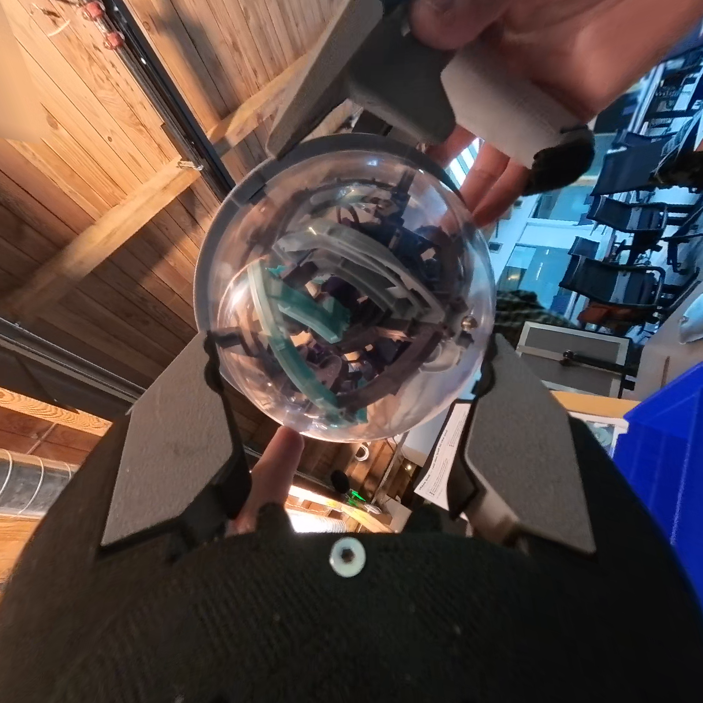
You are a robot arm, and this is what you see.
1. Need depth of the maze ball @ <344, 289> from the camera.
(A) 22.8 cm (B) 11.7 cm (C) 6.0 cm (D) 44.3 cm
(B) 11.7 cm
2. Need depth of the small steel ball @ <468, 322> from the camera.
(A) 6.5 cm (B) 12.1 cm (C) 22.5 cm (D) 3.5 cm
(B) 12.1 cm
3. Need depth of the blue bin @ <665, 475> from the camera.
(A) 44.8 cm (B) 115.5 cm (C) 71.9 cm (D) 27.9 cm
(A) 44.8 cm
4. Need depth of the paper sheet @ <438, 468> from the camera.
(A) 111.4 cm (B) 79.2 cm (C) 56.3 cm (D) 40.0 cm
(B) 79.2 cm
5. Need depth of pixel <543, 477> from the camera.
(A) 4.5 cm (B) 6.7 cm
(B) 6.7 cm
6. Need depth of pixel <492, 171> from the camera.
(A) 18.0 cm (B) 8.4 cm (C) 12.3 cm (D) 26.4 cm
(A) 18.0 cm
